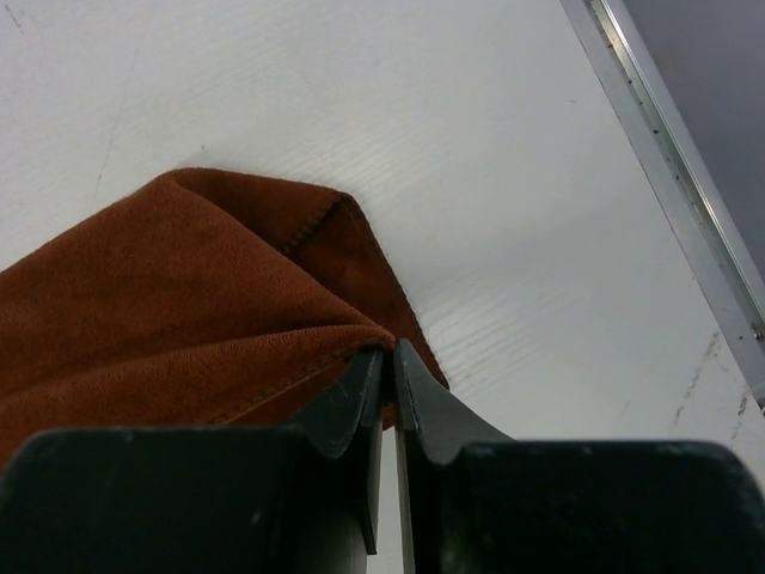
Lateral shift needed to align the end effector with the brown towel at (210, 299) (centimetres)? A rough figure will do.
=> left 8 cm
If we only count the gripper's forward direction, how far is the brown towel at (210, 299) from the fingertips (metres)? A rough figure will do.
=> 0.05 m
